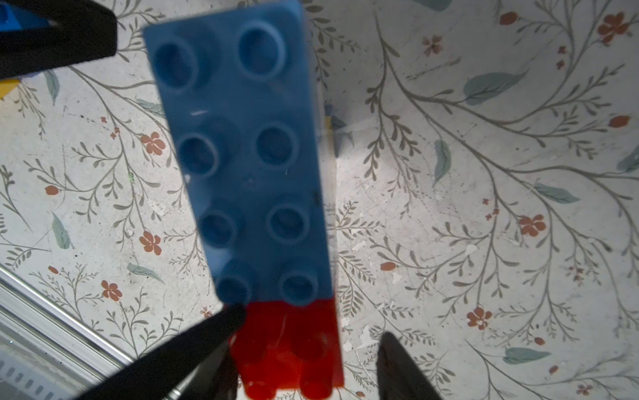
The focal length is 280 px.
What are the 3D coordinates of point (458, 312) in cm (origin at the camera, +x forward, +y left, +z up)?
(21.9, -10.3, -7.7)

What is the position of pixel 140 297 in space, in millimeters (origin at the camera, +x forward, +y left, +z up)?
(234, 148, -74)

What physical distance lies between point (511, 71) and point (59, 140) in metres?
0.283

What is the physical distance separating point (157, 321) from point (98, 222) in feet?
0.299

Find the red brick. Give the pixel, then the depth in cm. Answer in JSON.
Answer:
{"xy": [291, 350], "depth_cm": 8.1}

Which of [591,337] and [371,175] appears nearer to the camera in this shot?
[371,175]

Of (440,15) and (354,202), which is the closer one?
(440,15)

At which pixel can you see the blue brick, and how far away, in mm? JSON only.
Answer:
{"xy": [251, 147], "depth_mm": 58}

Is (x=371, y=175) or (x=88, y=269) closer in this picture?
(x=371, y=175)

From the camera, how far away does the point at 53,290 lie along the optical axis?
0.237 metres

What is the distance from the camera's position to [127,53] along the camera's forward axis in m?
0.162

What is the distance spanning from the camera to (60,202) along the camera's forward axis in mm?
203

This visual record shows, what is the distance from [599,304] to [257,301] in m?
0.255

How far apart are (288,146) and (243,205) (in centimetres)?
1.7

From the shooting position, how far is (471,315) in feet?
0.721

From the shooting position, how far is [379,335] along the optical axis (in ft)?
0.764

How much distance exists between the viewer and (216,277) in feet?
0.237

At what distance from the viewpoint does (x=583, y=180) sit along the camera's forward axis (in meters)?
0.176

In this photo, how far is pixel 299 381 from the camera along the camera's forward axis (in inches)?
3.33
